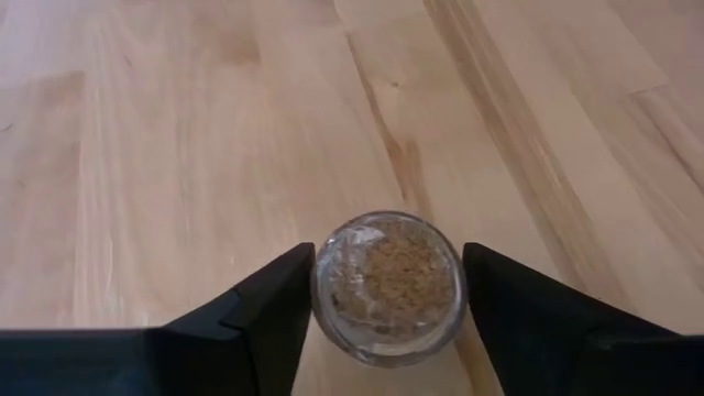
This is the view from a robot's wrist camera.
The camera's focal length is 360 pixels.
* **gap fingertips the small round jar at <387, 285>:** 2 cm
